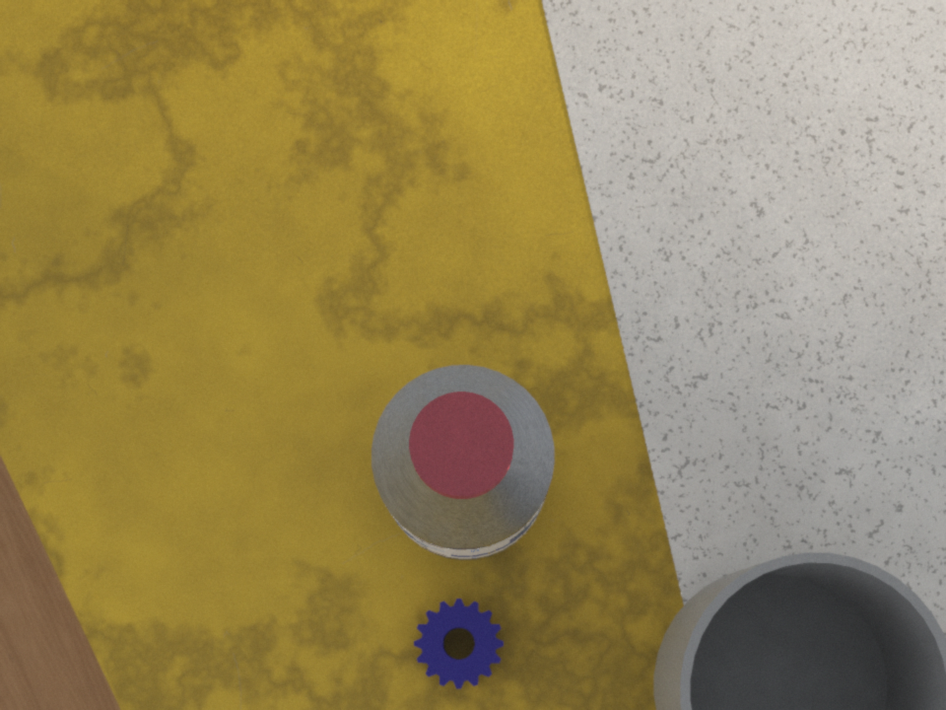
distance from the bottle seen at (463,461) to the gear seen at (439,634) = 13.0 cm
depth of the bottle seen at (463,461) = 67.8 cm
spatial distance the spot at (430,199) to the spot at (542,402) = 8.1 cm
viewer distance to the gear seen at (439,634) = 79.2 cm
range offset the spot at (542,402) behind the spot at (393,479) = 11.0 cm
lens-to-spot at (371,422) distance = 81.9 cm
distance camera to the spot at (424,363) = 82.1 cm
